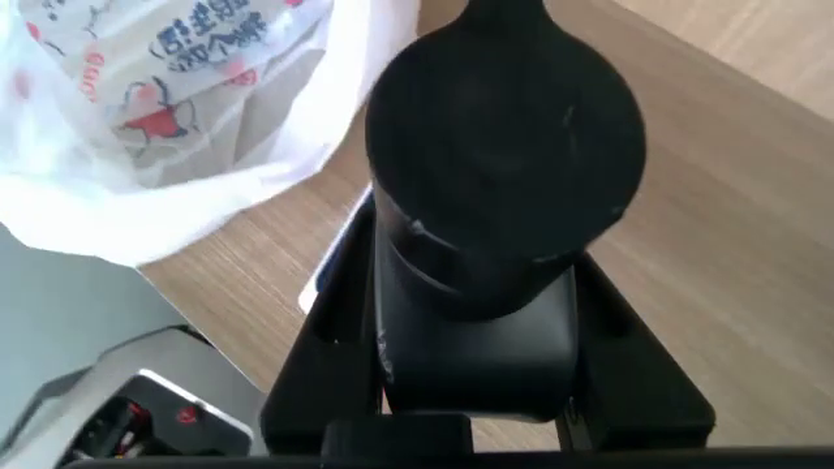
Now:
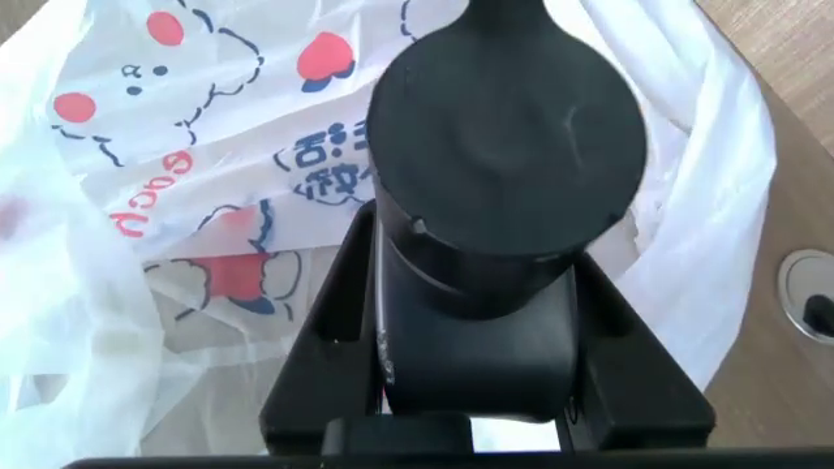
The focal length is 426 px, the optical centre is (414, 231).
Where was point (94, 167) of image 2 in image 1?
[54, 69]
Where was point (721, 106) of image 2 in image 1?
out of view
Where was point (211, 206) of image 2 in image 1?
[128, 87]
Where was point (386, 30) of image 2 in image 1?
out of view
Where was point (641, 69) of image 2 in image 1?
out of view
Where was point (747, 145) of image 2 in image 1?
out of view
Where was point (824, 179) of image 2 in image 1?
out of view
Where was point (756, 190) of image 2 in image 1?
out of view
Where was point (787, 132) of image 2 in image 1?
out of view
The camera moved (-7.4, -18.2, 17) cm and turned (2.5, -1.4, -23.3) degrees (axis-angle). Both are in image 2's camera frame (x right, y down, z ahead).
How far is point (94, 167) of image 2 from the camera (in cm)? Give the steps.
Match in image 1: (54, 69)
Lens distortion: small
Corrected for the turn = (54, 69) rotated by (-2.5, 1.4, 23.3) degrees = (164, -29)
Disparity in y = -29 - 167 = -196 px
Pixels from centre = -29 - 231 = -260 px
Depth = (focal length × move down - pixels from centre × move ahead) / disparity = (426 × (-18.2) - (-260) × 17) / (-196) = (-7753.2 - (-4420)) / (-196) = -3333.2 / (-196) = 17.0 cm
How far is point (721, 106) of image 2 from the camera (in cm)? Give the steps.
Match in image 1: out of view, so can't triangulate
Depth by eye ≈ 14.6 cm
